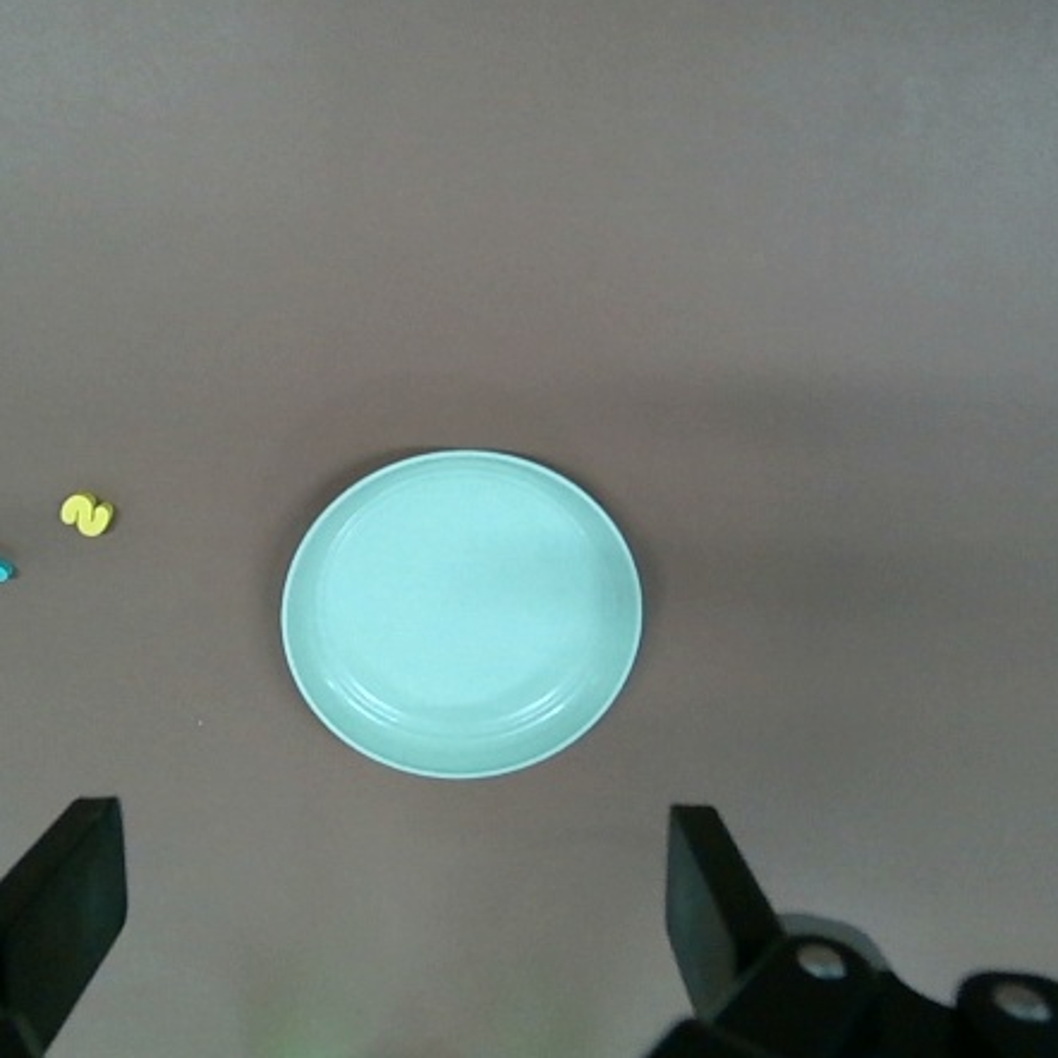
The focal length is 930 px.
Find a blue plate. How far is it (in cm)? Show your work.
Location: (463, 597)
Opposite edges: (283, 613), (640, 613)
Size in the image = 640 − 283 = 357 px
Actual size ≈ 19.6 cm
Distance from the camera = focal length × actual size ÷ size in the image = 930 × 19.6 ÷ 357 = 51.1 cm
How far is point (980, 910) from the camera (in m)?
0.611
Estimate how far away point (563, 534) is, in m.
0.517
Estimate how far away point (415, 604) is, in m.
0.527
